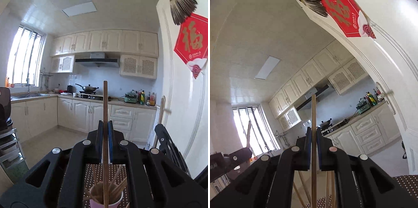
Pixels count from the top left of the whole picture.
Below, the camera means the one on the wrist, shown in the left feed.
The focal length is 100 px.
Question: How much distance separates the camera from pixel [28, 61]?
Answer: 155.3cm

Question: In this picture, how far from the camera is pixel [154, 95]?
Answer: 167.6cm

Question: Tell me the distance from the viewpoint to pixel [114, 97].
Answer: 221.4cm

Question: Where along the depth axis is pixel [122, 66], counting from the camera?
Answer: 182.8cm

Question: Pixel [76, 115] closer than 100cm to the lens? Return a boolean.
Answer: false

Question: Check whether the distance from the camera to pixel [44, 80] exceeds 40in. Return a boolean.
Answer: true

